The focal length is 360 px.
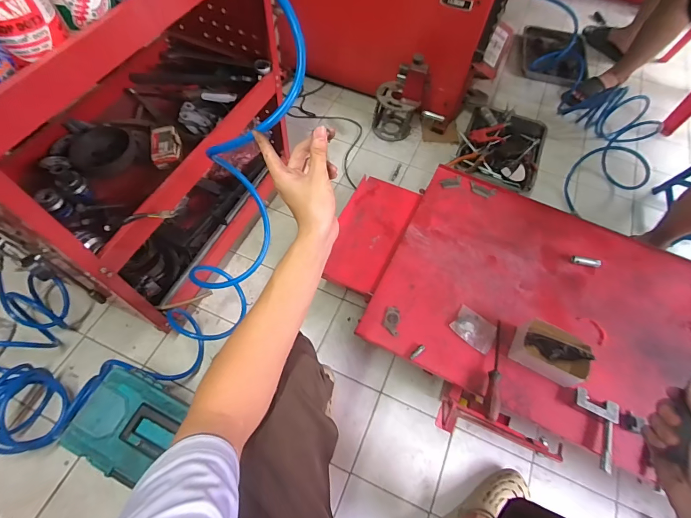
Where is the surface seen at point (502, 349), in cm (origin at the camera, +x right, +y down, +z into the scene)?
(35.1, 20.4, 80.3)

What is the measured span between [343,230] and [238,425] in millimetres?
653

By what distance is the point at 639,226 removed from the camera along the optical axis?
1180 mm

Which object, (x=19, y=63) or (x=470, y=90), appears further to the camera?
(x=470, y=90)

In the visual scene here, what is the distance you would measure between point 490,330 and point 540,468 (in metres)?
0.335

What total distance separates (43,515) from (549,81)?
2142 mm

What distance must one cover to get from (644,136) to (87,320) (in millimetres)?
1950

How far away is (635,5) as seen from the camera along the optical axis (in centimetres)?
154.9

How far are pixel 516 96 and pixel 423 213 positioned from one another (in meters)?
0.883

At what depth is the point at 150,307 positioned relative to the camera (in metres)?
0.812

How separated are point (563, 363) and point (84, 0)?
104.0 cm

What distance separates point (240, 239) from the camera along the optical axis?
3.772 feet

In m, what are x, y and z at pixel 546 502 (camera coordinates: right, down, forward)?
(0.440, 0.533, 0.782)

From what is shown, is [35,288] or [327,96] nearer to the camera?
[35,288]

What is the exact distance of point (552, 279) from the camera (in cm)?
90.3

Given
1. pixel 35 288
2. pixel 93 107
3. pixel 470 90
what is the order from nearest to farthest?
1. pixel 93 107
2. pixel 35 288
3. pixel 470 90

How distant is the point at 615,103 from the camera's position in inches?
51.94

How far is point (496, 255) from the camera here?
0.934 m

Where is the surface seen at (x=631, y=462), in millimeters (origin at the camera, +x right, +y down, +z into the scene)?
(544, 389, 681)

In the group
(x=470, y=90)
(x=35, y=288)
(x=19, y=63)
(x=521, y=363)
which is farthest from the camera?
(x=470, y=90)

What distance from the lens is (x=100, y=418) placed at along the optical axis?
709 millimetres

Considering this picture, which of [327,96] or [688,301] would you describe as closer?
[688,301]

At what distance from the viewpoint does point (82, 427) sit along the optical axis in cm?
70.0
